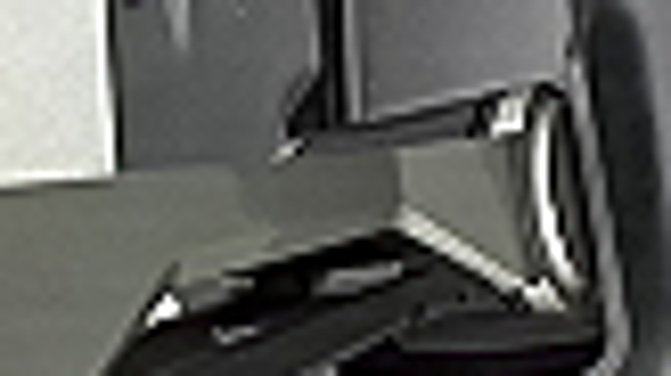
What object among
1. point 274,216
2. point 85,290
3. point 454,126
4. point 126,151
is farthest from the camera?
point 126,151

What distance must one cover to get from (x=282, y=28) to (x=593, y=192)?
0.288 m

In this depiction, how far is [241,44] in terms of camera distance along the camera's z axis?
1.935 ft

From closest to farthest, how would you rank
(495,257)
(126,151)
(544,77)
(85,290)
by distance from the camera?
1. (85,290)
2. (495,257)
3. (544,77)
4. (126,151)

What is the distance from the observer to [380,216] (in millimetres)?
298

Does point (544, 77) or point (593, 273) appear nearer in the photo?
point (593, 273)

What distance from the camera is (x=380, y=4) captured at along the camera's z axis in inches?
21.98

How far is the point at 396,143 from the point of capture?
39.8cm

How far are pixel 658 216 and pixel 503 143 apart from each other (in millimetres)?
100

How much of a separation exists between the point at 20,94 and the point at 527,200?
3.358 feet

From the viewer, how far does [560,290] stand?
352mm

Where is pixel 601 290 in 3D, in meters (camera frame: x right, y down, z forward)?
(0.138, 0.054, 0.368)

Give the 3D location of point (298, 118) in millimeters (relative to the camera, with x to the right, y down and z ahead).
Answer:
(-24, -50, 544)

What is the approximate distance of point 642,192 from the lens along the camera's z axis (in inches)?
14.96

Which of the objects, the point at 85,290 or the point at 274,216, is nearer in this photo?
the point at 85,290

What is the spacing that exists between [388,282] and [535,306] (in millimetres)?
80

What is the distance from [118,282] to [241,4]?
0.411 meters

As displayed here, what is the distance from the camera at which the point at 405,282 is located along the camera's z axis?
1.120 feet

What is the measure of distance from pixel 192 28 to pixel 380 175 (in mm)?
367

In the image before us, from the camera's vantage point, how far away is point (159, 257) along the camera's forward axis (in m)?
0.224

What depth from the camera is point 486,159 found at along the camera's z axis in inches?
13.56

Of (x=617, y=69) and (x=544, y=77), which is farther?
(x=544, y=77)

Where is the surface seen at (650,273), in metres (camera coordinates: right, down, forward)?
(0.169, 0.047, 0.376)
